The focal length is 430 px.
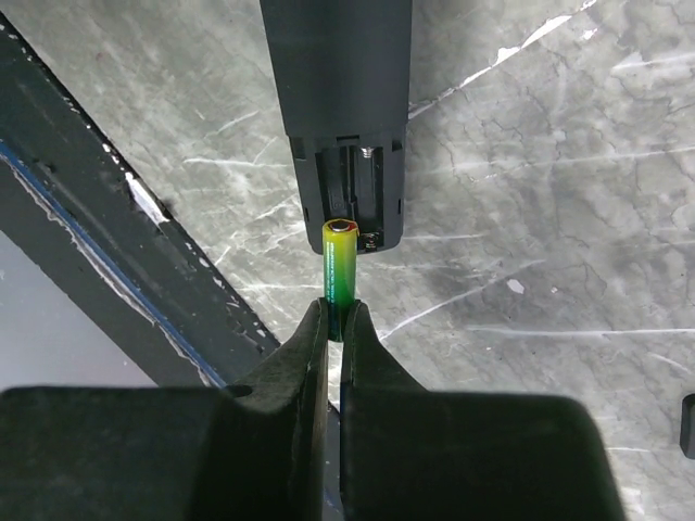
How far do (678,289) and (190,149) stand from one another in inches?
8.36

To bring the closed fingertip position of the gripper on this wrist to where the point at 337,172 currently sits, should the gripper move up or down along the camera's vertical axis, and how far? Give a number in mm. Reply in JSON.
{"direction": "up", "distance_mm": 48}

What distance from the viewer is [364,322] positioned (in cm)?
11.8

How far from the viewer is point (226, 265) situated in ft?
0.748

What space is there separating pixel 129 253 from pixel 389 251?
0.502ft

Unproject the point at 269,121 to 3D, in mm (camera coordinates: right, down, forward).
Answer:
(-36, -57, 177)

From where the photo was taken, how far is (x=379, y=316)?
0.215 meters

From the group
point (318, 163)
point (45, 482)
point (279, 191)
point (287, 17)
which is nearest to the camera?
point (45, 482)

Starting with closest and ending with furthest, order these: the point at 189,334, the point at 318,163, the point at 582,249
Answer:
the point at 318,163
the point at 582,249
the point at 189,334

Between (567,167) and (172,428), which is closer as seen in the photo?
(172,428)

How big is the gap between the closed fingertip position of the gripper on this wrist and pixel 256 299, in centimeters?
9.8

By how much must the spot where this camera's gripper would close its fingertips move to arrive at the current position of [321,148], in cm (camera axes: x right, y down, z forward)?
(-0.5, -5.3, -1.6)

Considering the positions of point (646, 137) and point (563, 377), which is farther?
point (563, 377)

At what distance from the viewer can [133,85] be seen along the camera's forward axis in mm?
188

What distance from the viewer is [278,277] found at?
0.221 metres

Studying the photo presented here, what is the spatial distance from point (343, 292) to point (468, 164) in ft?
0.234

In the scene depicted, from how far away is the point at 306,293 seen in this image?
0.221 metres

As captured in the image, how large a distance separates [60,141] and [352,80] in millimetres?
181

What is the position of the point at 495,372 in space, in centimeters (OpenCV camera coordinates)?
(7.0, 5.7, 21.1)

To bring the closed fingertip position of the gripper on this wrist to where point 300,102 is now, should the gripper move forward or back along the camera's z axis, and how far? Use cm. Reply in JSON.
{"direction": "back", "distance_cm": 2.9}

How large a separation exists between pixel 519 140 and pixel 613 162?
0.106 ft

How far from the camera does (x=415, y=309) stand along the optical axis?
0.675ft

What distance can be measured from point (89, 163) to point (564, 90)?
0.722ft

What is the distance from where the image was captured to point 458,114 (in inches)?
6.06

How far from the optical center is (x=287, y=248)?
210mm

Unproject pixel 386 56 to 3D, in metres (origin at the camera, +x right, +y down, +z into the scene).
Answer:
(0.008, -0.054, 0.113)

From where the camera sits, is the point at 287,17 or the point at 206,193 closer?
the point at 287,17
